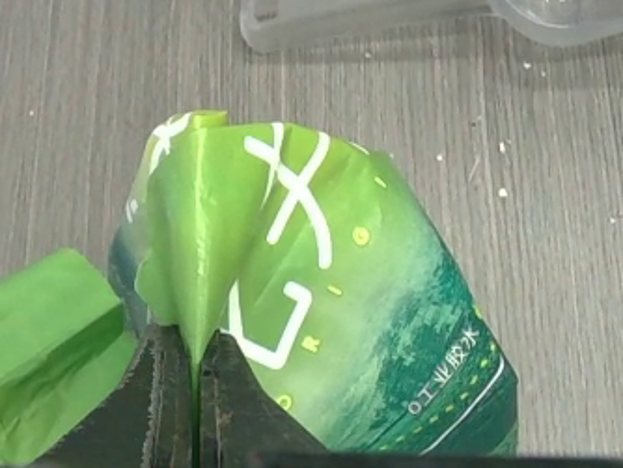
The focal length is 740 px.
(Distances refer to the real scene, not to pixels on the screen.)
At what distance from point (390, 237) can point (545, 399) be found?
16.5cm

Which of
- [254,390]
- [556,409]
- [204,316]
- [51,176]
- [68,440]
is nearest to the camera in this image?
[68,440]

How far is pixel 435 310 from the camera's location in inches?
7.12

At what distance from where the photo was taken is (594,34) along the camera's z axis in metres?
0.326

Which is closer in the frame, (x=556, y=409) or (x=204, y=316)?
(x=204, y=316)

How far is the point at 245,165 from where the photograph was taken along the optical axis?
14.3 centimetres

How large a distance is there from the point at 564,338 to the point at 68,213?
0.230 meters

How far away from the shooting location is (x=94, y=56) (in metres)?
0.374

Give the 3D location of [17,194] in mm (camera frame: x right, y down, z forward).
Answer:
(-148, -20, 356)

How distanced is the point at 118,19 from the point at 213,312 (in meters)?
0.287

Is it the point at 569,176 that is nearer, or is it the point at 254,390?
the point at 254,390

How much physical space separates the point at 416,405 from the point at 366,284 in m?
0.035

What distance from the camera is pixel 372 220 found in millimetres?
169

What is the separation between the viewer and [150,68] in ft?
1.208

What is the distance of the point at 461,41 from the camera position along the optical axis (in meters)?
0.353

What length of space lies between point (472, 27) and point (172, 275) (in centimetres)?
26.3

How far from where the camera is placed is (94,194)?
0.351 metres

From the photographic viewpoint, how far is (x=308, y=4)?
1.119 feet

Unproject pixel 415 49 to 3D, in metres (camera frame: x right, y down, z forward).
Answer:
(0.047, -0.086, 0.355)

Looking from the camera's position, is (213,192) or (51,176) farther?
(51,176)

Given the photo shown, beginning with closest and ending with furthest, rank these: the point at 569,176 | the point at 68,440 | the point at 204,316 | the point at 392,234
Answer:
the point at 68,440 < the point at 204,316 < the point at 392,234 < the point at 569,176

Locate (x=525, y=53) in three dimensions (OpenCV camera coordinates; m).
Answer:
(0.095, -0.081, 0.349)

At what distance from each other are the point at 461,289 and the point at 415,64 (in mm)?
191
